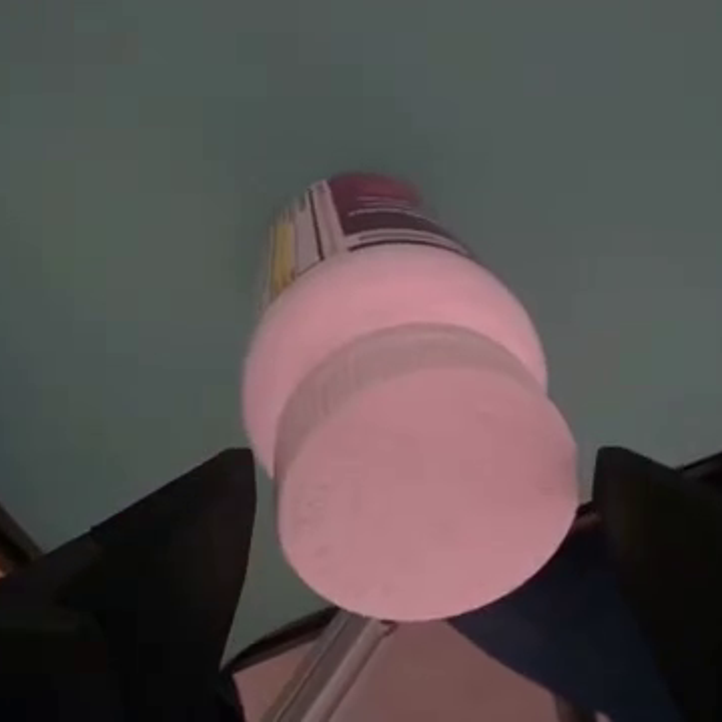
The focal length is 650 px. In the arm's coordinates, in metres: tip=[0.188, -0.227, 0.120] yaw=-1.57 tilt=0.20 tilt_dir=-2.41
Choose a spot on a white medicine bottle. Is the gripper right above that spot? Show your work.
White medicine bottle: at (394, 382)
Going straight down, the gripper lands at: (424, 468)
Offset right in the picture ~ -0.005 m
Offset up in the picture ~ 0.016 m
Picture right, in the arm's axes = (cos(yaw), sin(yaw)) = (cos(-1.57), sin(-1.57)) = (0.001, -1.000)
Picture up, in the arm's axes = (-sin(yaw), cos(yaw)) = (1.000, 0.001)
Move = offset right * picture right + offset up * picture up = -0.005 * (0.001, -1.000) + 0.016 * (1.000, 0.001) = (0.016, 0.005) m
Target = tip + move = (0.188, -0.227) + (0.016, 0.005) = (0.204, -0.222) m
Distance to move = sqrt(0.016**2 + 0.005**2) = 0.017 m
Lined up (within 0.02 m)? 0.017 < 0.02, so yes
